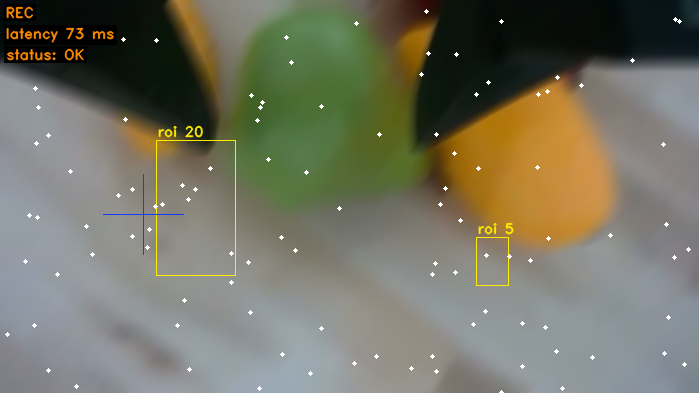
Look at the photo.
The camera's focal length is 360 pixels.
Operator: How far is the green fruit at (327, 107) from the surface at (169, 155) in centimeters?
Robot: 8.7 centimeters
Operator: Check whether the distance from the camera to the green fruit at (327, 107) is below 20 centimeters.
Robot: Yes
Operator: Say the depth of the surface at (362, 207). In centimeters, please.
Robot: 17.0 centimeters
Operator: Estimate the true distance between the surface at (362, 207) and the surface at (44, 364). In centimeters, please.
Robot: 14.5 centimeters
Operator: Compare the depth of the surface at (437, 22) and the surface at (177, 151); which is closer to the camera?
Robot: The surface at (437, 22)
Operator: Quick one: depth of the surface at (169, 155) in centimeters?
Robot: 16.5 centimeters
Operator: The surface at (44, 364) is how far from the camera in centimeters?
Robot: 14.0 centimeters
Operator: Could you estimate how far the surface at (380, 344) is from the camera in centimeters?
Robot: 15.7 centimeters
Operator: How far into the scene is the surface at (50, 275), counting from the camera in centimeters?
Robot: 14.8 centimeters
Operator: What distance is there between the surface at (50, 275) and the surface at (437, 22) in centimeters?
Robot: 17.7 centimeters
